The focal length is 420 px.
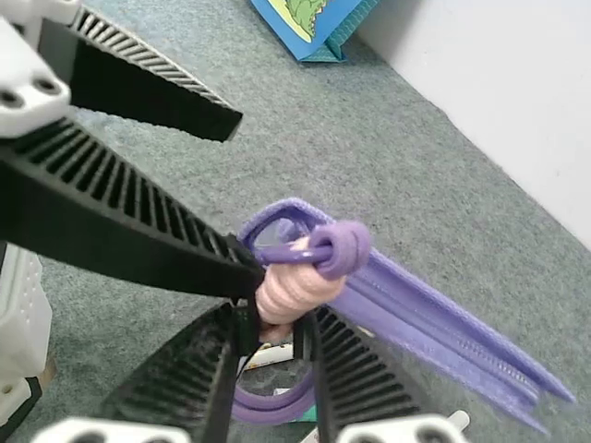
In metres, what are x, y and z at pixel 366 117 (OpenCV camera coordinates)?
(0.074, -0.126, 0.501)

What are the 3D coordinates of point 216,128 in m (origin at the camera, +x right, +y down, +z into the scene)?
(-0.032, -0.034, 0.153)

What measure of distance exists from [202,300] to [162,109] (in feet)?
0.62

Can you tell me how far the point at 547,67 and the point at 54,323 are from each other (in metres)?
0.51

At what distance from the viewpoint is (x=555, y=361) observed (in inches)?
13.86

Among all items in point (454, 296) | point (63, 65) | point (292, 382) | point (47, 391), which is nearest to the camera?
point (63, 65)

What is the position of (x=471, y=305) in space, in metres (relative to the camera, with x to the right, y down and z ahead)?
(0.146, 0.073, 0.365)

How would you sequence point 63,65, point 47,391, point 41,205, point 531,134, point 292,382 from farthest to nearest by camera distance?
point 531,134 > point 292,382 > point 47,391 > point 63,65 > point 41,205

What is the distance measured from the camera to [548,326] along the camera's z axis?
37.4 centimetres

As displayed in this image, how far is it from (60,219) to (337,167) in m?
0.36

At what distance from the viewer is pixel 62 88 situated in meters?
0.10

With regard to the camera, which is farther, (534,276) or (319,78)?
(319,78)

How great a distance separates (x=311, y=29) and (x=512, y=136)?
27.6 centimetres

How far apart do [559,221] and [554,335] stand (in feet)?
0.53

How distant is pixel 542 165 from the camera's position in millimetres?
476

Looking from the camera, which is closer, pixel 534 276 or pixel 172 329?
pixel 172 329

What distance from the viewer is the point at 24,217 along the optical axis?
0.08 metres

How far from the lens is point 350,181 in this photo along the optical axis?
0.42m

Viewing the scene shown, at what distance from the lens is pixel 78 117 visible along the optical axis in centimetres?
38.3

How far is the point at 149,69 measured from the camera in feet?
0.44

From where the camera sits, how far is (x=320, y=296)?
0.10 m

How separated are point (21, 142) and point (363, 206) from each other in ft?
1.12

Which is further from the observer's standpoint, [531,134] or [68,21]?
[531,134]
